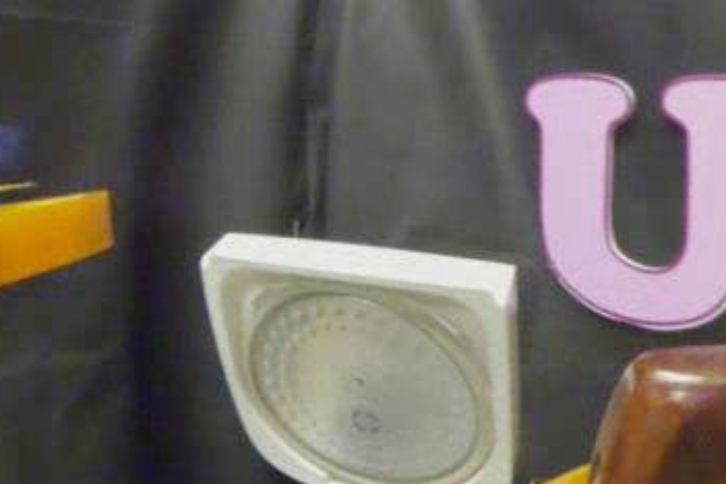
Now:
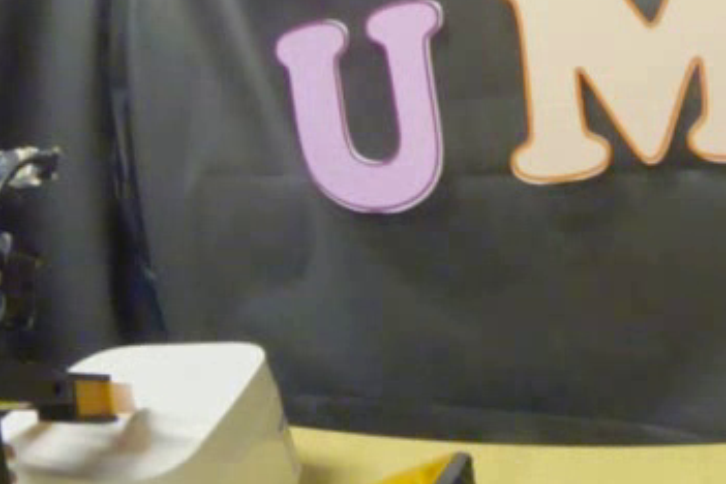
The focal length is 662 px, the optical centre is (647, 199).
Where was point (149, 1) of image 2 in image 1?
[370, 6]
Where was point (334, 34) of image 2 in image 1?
[613, 96]
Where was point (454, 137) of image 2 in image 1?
out of view
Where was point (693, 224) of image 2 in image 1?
out of view
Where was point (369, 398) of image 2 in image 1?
out of view
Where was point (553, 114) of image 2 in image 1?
out of view
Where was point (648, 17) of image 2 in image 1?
out of view
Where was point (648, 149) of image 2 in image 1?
out of view
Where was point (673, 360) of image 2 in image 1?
out of view
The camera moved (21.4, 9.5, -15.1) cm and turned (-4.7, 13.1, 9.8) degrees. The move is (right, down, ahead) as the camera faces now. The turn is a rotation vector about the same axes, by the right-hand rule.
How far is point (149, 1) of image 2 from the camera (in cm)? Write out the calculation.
Same point in image 1: (370, 6)
Lens distortion: too large to triangulate
Depth ≈ 77.6 cm
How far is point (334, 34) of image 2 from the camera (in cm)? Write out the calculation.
Same point in image 1: (613, 96)
Lens distortion: too large to triangulate
Depth ≈ 76.9 cm
